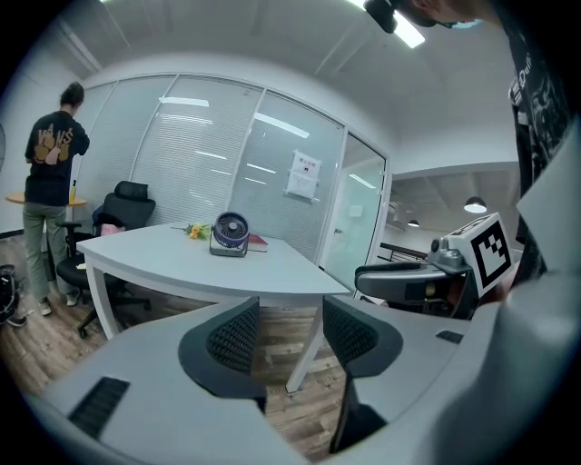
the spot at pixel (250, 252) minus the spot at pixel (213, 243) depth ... 14.5 cm
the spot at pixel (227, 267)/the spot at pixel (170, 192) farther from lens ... the spot at pixel (170, 192)
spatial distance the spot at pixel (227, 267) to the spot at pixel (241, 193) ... 100.1 cm
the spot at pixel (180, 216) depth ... 109.5 cm
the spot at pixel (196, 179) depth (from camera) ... 110.4 cm
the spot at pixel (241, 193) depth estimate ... 128.1 cm
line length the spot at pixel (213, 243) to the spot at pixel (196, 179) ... 94.9 cm
